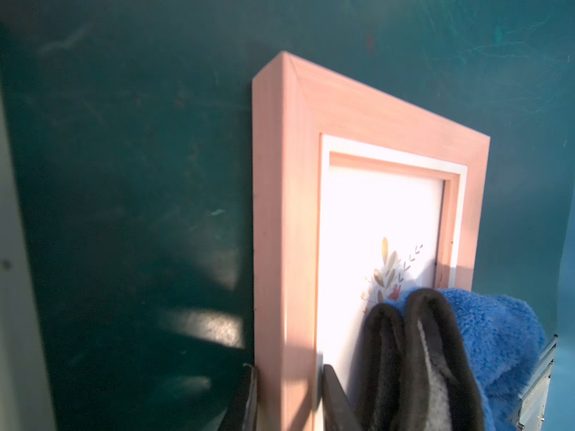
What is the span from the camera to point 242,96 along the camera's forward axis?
0.079m

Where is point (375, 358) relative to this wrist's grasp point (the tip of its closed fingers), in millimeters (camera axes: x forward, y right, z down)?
(11, 38, 7)

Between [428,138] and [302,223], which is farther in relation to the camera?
[428,138]

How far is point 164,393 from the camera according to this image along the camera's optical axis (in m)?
0.076

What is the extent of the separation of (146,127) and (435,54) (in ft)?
0.475

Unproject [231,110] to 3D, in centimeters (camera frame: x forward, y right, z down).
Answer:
(7.8, -1.8, -3.1)

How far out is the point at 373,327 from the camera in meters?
0.109

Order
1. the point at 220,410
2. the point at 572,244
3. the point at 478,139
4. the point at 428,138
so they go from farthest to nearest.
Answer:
the point at 572,244 → the point at 478,139 → the point at 428,138 → the point at 220,410

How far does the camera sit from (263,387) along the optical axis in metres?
0.079

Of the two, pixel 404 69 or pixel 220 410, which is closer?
pixel 220 410

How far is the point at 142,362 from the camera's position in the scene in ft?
0.236

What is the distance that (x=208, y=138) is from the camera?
75 mm

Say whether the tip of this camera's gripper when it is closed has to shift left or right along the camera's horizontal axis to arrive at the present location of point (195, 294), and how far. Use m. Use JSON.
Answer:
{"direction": "left", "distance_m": 0.030}

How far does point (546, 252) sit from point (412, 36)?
1.078 feet

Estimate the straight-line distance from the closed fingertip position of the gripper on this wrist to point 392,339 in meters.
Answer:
0.047

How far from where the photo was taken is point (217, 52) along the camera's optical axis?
0.074m

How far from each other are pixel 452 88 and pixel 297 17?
0.356 ft

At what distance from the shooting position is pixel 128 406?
0.233ft

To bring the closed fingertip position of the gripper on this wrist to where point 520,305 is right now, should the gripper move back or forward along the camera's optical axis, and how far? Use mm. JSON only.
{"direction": "forward", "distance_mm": 32}

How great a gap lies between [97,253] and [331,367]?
0.082m

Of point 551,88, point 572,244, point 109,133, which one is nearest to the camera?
point 109,133

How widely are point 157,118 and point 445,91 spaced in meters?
0.150

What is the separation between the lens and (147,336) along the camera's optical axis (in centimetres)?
7.2

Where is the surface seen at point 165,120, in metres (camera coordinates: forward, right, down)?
(0.069, -0.035, -0.025)

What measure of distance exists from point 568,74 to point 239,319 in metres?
0.376

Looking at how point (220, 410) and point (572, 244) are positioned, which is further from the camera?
point (572, 244)

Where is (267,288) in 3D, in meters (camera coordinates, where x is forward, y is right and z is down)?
(0.074, -0.006, 0.021)
